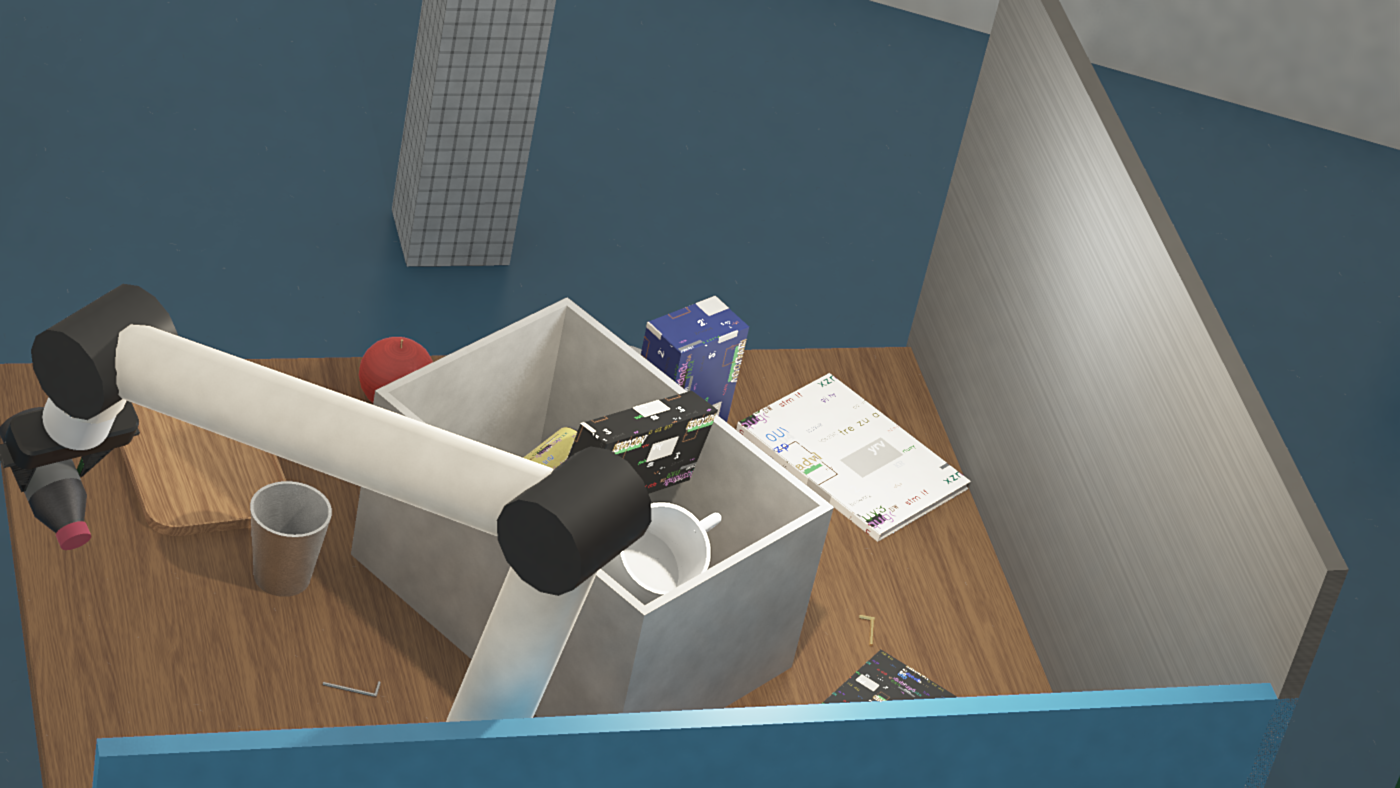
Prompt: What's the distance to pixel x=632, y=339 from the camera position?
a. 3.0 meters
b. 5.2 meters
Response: b.

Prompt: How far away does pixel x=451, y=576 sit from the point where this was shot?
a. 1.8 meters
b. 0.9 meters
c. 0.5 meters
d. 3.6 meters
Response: d.

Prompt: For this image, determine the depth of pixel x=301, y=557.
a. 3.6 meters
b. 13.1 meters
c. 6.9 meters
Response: a.

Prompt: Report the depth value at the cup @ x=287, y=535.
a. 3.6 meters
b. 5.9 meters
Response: a.

